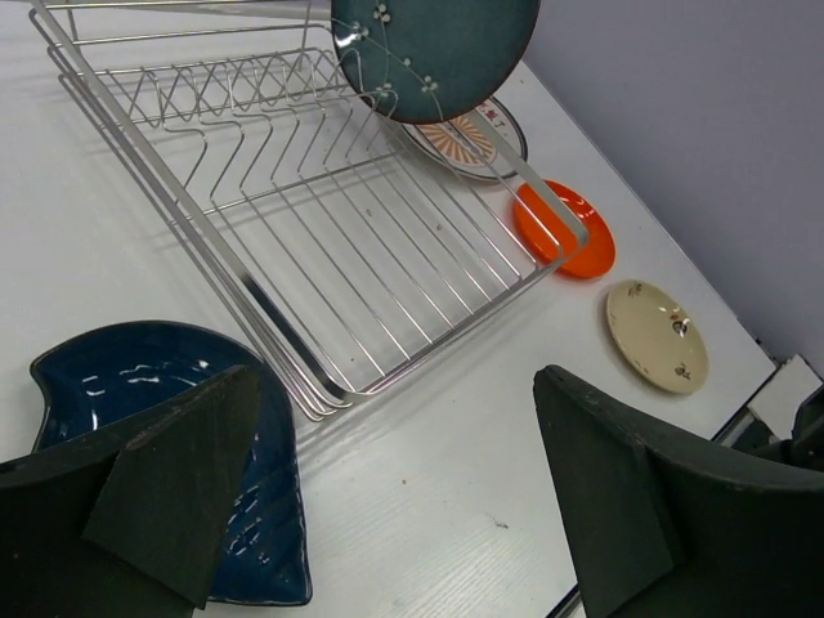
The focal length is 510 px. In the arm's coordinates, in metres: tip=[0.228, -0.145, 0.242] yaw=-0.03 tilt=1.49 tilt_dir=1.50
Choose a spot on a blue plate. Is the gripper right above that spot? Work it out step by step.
Blue plate: at (428, 61)
Where the gripper would land: (272, 517)
Offset right in the image ~ 0.068 m
Offset up in the image ~ 0.391 m
Image right, in the arm's axes = (cos(yaw), sin(yaw)) = (cos(-0.03), sin(-0.03)) = (1.000, -0.030)
Image up, in the arm's axes = (-sin(yaw), cos(yaw)) = (0.030, 1.000)
Move = offset right * image right + offset up * image up = 0.068 * (1.000, -0.030) + 0.391 * (0.030, 1.000) = (0.080, 0.389) m
Target = tip + move = (0.228, -0.145) + (0.080, 0.389) = (0.308, 0.244) m
Length of the move = sqrt(0.080**2 + 0.389**2) = 0.397 m
Lined up (within 0.02 m)? 0.397 >= 0.02, so no
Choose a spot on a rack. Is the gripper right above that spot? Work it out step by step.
Rack: at (353, 254)
Where the gripper would land: (272, 517)
Offset right in the image ~ 0.045 m
Offset up in the image ~ 0.245 m
Image right, in the arm's axes = (cos(yaw), sin(yaw)) = (cos(-0.03), sin(-0.03)) = (1.000, -0.030)
Image up, in the arm's axes = (-sin(yaw), cos(yaw)) = (0.030, 1.000)
Move = offset right * image right + offset up * image up = 0.045 * (1.000, -0.030) + 0.245 * (0.030, 1.000) = (0.052, 0.244) m
Target = tip + move = (0.228, -0.145) + (0.052, 0.244) = (0.280, 0.099) m
Length of the move = sqrt(0.052**2 + 0.244**2) = 0.249 m
Lined up (within 0.02 m)? 0.249 >= 0.02, so no
